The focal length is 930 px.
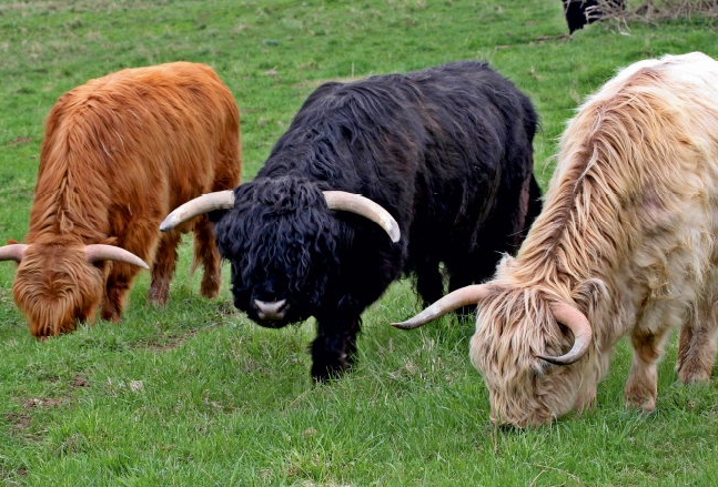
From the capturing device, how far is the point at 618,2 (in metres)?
17.0

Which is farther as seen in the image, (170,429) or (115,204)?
(115,204)

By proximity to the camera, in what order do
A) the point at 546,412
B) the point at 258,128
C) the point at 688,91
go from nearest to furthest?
1. the point at 546,412
2. the point at 688,91
3. the point at 258,128

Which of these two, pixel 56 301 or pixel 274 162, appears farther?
pixel 56 301

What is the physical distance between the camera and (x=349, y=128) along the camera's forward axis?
5442 millimetres

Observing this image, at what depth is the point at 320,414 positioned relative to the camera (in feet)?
15.9

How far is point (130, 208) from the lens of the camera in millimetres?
7625

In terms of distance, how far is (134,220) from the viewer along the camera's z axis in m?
7.65

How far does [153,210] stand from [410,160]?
9.94 ft

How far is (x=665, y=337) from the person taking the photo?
4869 mm

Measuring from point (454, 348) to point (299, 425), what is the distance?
5.00 feet

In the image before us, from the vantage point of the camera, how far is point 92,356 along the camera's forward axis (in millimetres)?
6338

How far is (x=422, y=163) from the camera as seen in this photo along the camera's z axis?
5.72 meters

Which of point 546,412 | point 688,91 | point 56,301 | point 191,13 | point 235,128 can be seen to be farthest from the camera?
point 191,13

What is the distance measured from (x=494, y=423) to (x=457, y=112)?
8.25 ft

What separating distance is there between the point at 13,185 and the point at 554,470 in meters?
10.0

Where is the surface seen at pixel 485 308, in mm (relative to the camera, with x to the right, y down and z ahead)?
(597, 309, 4410)

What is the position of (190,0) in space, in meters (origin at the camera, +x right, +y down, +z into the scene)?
(-4.94, -7.12, 27.34)

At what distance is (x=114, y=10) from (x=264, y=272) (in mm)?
23062

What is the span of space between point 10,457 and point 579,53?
39.5ft

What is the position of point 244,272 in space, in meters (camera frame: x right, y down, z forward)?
(-0.60, 0.15, 4.94)

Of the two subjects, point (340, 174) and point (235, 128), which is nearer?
point (340, 174)

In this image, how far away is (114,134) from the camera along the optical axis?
24.8 ft
